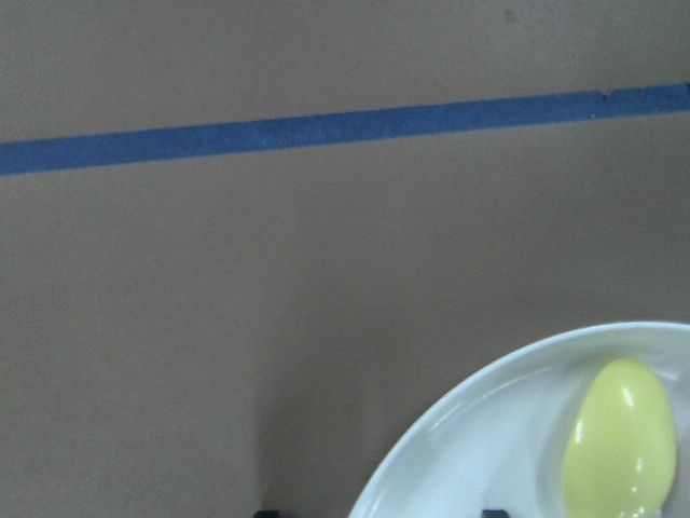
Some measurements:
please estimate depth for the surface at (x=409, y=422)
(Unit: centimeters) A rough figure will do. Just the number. 16
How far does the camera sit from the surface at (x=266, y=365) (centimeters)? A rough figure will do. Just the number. 15
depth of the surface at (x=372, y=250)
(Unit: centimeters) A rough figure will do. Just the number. 16
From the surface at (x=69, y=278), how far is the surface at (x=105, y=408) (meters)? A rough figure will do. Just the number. 0.04
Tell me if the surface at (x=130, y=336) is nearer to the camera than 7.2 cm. No.
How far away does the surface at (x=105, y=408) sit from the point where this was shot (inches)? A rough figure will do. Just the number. 6
